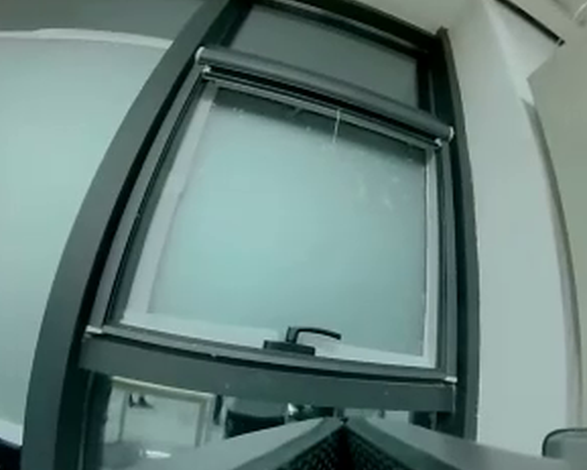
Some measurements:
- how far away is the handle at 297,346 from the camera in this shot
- Depth: 65.8 centimetres.
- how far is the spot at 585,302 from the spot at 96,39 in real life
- Just about 153.8 centimetres.
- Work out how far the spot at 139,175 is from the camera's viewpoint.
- Depth: 69.4 centimetres.
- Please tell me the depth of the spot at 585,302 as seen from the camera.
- Estimated at 39.5 centimetres.
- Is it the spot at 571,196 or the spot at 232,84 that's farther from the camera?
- The farther one is the spot at 232,84.
